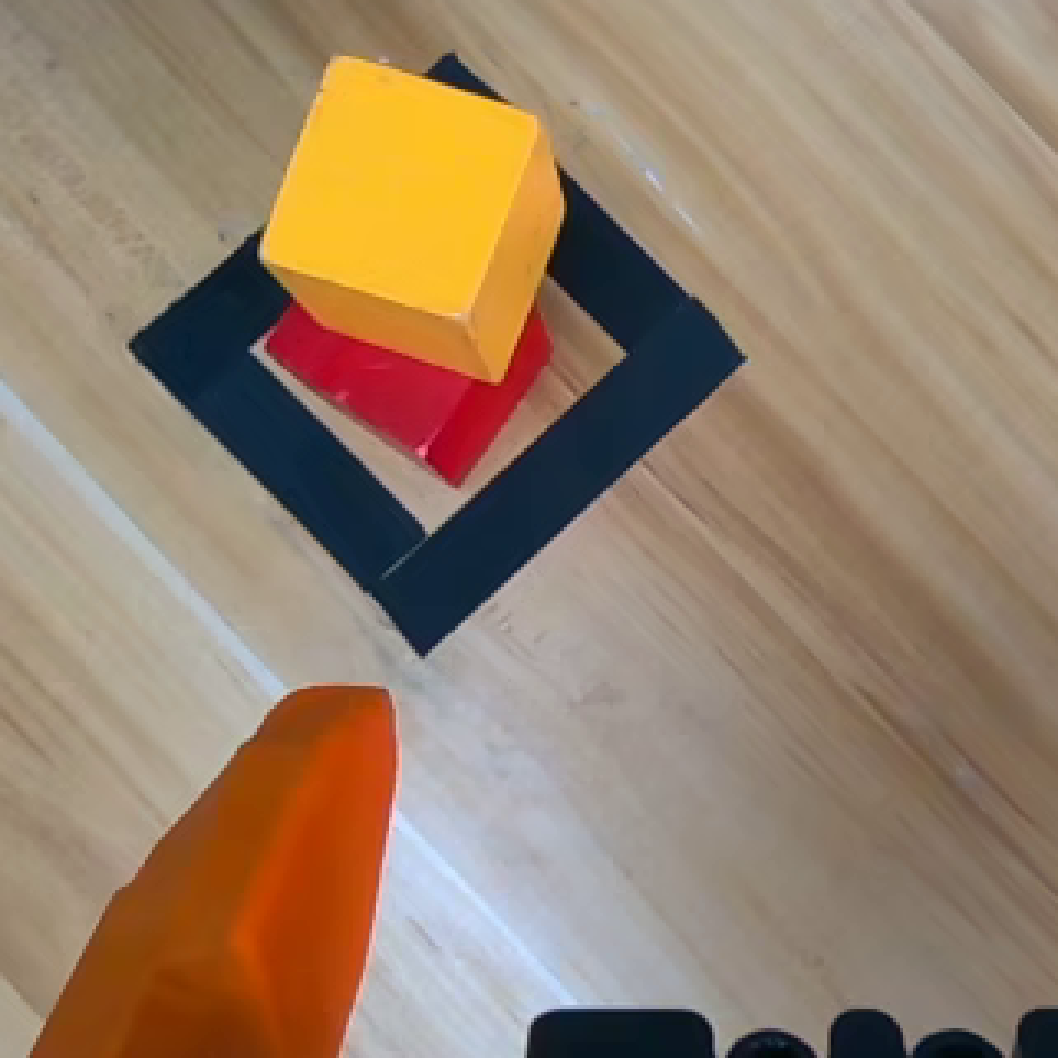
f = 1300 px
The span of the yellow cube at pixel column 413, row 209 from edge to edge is 5.2 centimeters.
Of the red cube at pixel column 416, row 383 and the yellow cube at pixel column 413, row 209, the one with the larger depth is the red cube.
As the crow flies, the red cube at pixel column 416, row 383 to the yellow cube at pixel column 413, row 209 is 4.5 centimeters.
